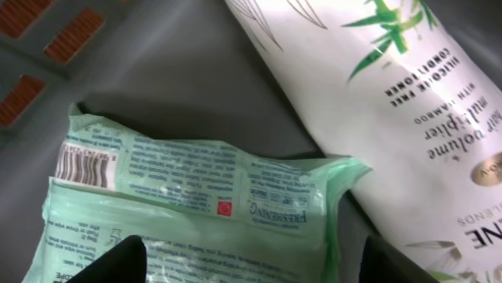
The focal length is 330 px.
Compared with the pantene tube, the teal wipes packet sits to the left in the photo.
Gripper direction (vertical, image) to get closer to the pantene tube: up.
